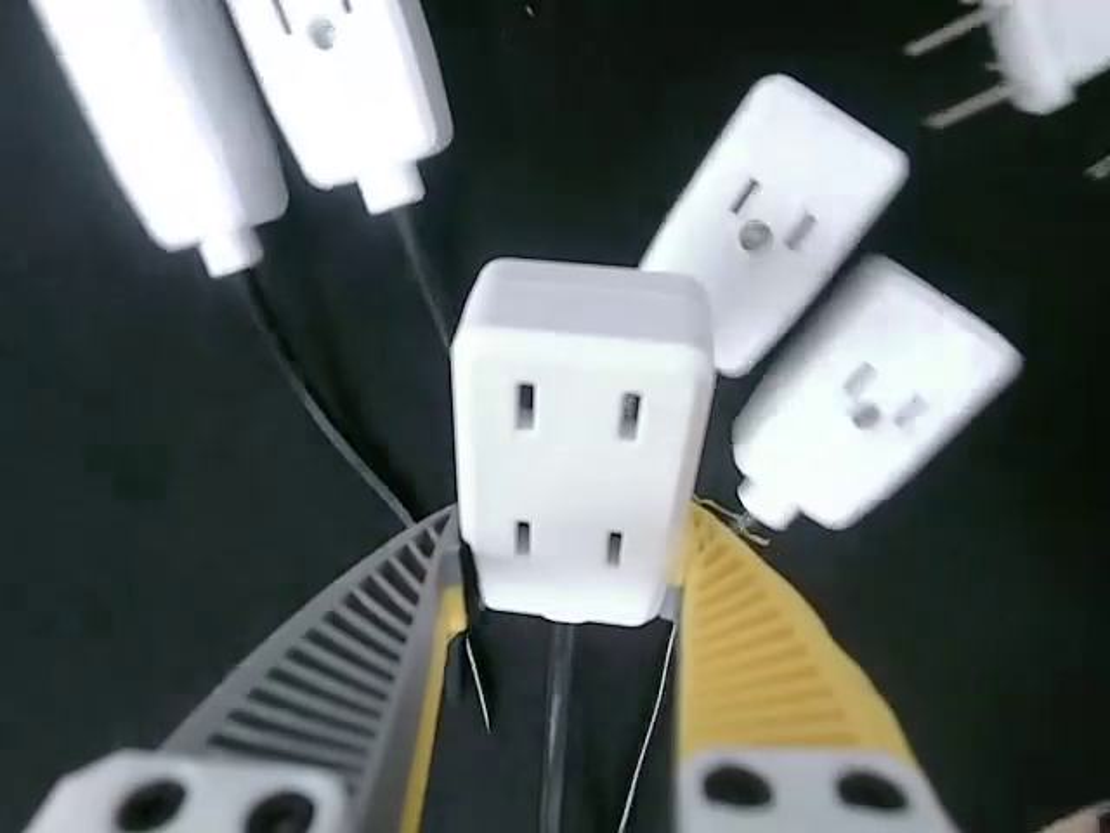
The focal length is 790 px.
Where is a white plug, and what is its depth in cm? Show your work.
Pixel: (795, 177)
Edge pixels: (696, 175), (829, 275)
Apparent size = sqrt((829 - 696)**2 + (275 - 175)**2) = 166 px
Physical size ~ 3.1 cm
Depth = focal length * physical size / apparent size = 790 * 3.1 / 166 = 14.8 cm
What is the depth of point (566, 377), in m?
0.097
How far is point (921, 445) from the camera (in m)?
0.152
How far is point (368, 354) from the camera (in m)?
0.182
